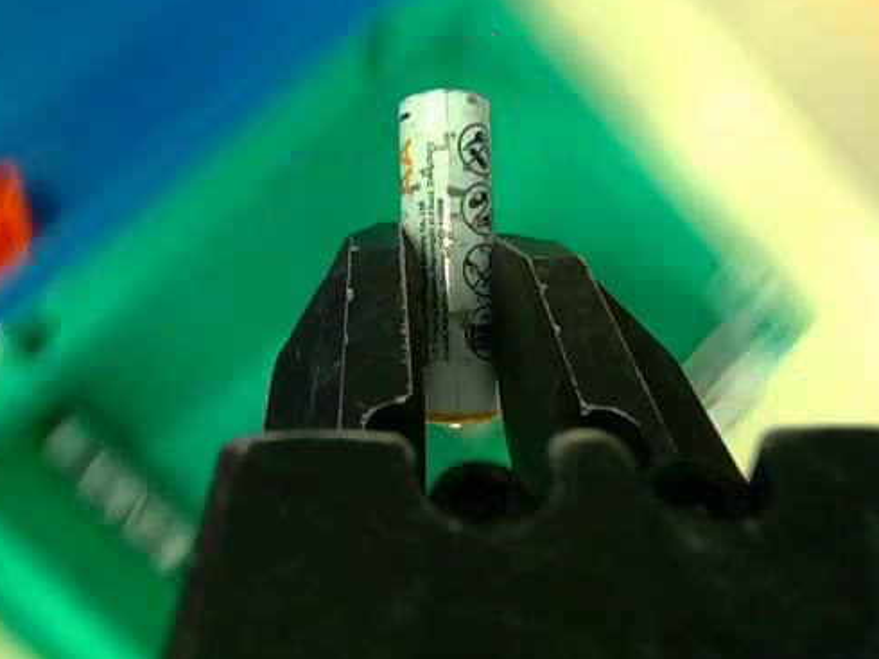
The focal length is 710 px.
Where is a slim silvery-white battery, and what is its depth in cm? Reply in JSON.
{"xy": [443, 124], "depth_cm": 10.4}
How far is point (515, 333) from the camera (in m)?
0.085
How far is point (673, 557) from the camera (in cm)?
5.2
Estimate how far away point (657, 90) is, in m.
0.217
